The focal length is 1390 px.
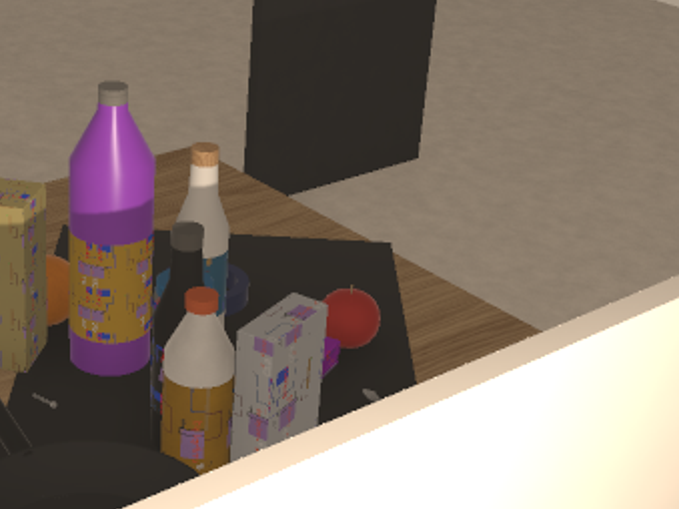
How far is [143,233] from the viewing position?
1.42 metres

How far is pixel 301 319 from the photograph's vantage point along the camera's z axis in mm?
1283

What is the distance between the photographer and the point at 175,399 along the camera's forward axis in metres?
1.26

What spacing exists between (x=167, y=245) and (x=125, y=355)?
322 millimetres

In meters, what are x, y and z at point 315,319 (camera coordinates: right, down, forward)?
(-0.023, 0.061, 1.301)

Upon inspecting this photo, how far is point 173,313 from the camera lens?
1.30 m

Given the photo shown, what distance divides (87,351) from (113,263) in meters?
0.11

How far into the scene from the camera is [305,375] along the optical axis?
1.32 meters

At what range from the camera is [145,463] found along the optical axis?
50.39 inches

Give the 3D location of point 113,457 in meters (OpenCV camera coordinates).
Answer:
(-0.210, 0.189, 1.285)

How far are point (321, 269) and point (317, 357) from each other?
0.42 meters

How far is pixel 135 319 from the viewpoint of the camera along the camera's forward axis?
4.785ft

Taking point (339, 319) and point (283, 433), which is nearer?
point (283, 433)

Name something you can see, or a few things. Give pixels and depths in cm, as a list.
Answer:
- box (5, 271): 141.4 cm
- bottle (111, 239): 140.4 cm

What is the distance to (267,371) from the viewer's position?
1.25m

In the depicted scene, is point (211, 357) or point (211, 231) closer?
point (211, 357)

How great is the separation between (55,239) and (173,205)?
0.624 feet
